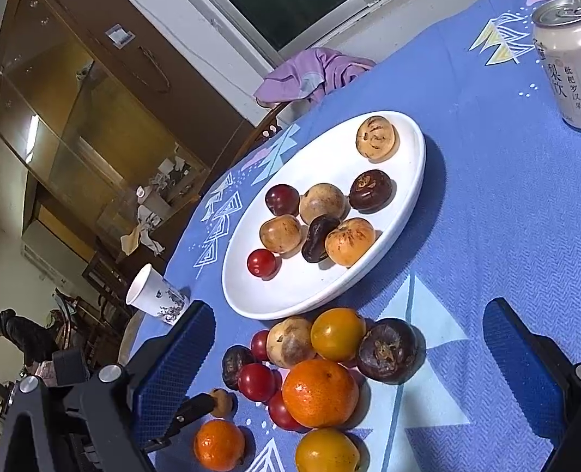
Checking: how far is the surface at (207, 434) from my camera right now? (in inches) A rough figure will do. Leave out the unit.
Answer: 9
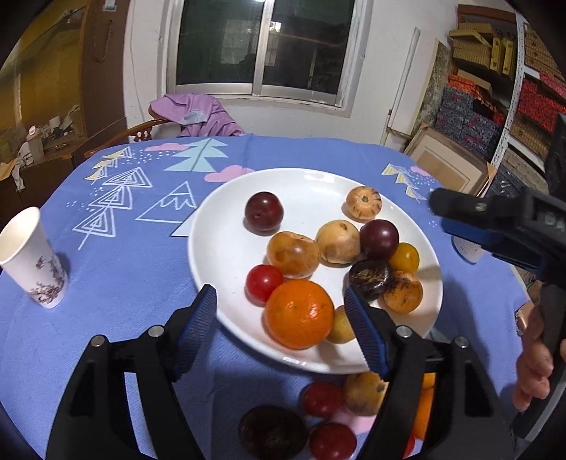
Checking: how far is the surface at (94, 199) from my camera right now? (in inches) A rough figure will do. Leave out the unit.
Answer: 10
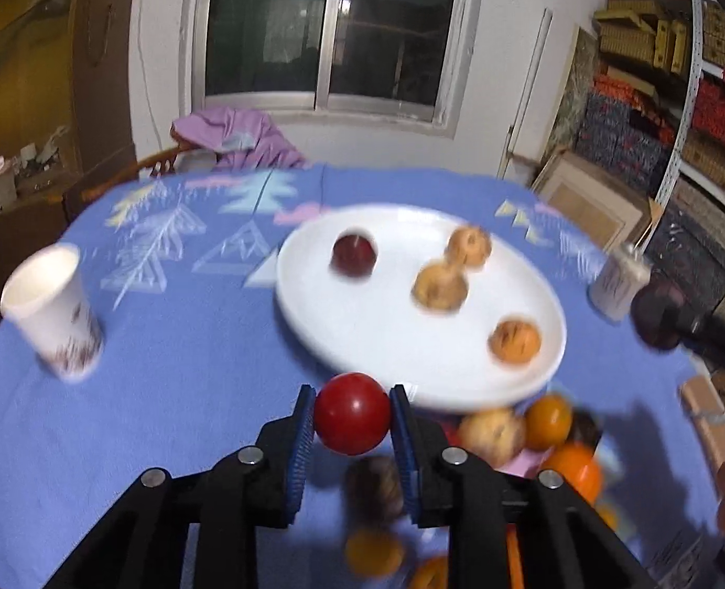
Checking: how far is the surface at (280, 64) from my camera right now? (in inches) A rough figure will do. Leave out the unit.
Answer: 43
